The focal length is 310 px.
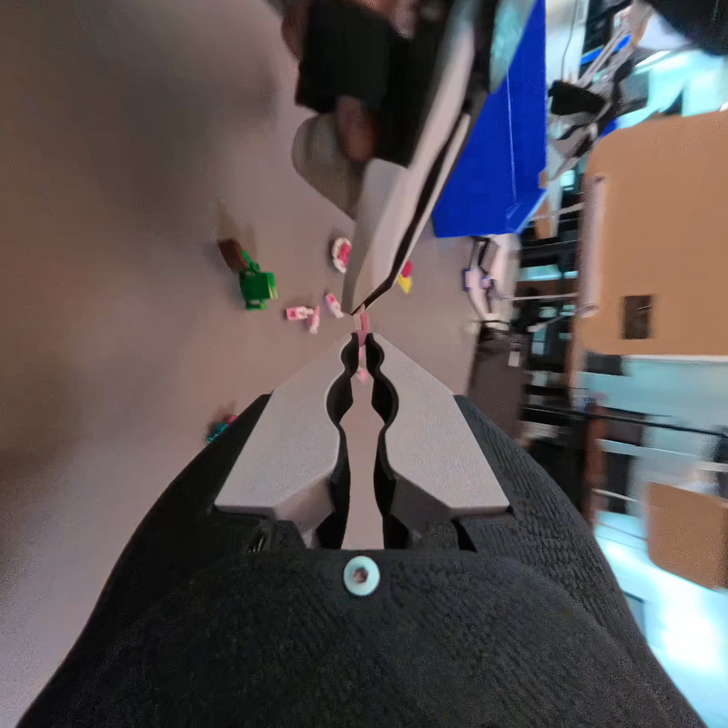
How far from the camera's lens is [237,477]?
0.232 feet

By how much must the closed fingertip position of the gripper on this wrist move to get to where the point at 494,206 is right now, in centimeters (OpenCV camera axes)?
(14.7, -16.3, 19.0)

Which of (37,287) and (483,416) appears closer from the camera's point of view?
(483,416)

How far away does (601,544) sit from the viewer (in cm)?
290.0

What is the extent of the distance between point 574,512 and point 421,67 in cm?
12.3

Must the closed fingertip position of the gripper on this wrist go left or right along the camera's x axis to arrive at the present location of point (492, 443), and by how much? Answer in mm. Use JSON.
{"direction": "right", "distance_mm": 34}

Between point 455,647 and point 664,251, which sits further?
point 664,251

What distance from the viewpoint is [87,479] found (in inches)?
5.72

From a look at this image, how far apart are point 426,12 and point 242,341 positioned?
174 millimetres

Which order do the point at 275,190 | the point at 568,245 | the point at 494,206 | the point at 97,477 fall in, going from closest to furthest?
the point at 97,477
the point at 275,190
the point at 494,206
the point at 568,245

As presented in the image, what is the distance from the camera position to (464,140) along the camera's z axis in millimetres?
151

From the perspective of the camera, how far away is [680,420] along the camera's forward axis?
9.910 ft

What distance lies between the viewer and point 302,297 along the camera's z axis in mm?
239

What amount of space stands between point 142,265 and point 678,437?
13.872 ft

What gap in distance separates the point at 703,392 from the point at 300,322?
14.236ft

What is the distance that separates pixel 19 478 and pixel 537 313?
267.7 centimetres

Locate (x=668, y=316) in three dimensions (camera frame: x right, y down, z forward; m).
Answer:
(0.464, -0.072, 0.466)

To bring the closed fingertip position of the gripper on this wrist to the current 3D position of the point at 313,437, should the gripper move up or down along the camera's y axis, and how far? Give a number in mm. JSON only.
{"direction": "down", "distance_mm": 33}

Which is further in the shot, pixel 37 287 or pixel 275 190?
pixel 275 190

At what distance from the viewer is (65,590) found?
141mm

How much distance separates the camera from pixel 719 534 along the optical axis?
1082 mm

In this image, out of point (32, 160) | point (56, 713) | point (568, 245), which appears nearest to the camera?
point (56, 713)

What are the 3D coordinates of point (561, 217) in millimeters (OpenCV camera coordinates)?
(1333, -985, 2059)

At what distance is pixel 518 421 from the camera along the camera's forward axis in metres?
0.598

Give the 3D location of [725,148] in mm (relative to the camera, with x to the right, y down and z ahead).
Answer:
(495, -295, 418)

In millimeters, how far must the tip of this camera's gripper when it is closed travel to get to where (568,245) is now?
795
